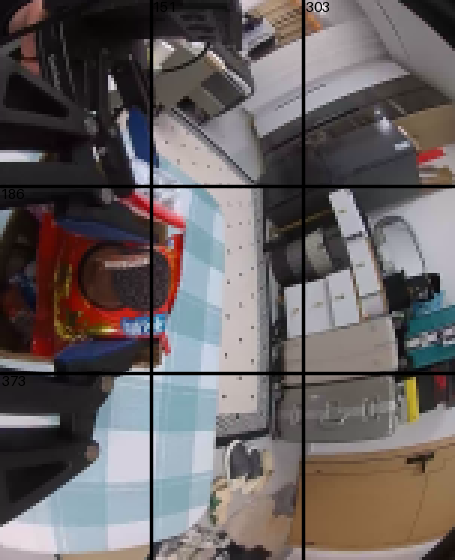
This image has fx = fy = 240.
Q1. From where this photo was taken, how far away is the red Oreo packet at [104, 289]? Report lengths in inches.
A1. approx. 3.4 inches

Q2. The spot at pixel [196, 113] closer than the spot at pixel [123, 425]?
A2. nope

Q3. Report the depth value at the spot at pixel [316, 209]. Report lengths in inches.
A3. approx. 72.7 inches

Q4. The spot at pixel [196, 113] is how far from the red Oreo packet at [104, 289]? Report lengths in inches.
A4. approx. 80.3 inches

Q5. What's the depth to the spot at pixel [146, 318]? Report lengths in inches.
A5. approx. 3.7 inches

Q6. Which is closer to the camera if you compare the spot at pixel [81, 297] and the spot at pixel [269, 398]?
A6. the spot at pixel [81, 297]

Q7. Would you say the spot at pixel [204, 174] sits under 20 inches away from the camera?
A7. nope

